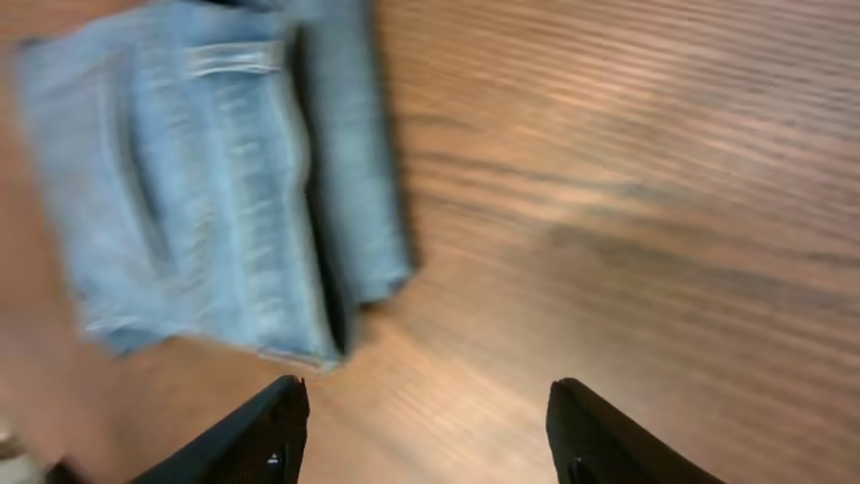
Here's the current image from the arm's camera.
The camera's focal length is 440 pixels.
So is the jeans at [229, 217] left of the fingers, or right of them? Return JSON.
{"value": "left"}
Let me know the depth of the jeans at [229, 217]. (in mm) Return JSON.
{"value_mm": 219}
